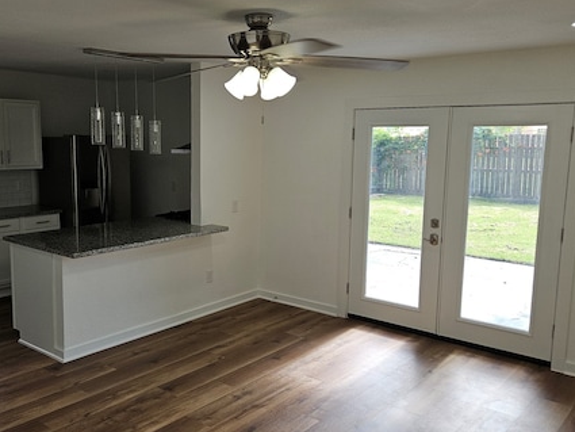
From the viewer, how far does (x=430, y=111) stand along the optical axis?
461 centimetres

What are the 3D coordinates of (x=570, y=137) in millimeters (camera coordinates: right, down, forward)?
(1979, -553, 4081)

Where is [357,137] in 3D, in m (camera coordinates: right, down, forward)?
(0.62, -0.70, 4.99)

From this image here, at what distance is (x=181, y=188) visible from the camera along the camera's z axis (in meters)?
6.60

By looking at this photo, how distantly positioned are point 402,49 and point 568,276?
6.70 ft

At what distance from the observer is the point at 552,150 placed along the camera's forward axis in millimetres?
4147

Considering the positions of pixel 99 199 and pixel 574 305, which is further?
pixel 99 199

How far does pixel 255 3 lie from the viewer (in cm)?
270

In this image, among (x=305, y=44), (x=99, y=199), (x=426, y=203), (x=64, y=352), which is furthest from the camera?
(x=99, y=199)

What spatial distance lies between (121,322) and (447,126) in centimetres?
308

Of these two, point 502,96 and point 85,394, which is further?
point 502,96

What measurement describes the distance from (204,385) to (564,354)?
2642 mm

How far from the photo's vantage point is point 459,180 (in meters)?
4.53

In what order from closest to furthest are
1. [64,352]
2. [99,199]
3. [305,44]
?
1. [305,44]
2. [64,352]
3. [99,199]

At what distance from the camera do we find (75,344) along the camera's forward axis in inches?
158

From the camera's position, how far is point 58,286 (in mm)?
3911

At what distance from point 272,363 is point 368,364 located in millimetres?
722

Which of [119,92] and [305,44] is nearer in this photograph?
[305,44]

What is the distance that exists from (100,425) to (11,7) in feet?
7.78

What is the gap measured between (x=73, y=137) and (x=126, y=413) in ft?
10.9

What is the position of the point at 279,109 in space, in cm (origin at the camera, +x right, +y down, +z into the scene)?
(-9, -106, 544)

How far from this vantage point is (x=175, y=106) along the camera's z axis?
6535mm

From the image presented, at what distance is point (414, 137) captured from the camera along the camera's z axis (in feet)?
15.5
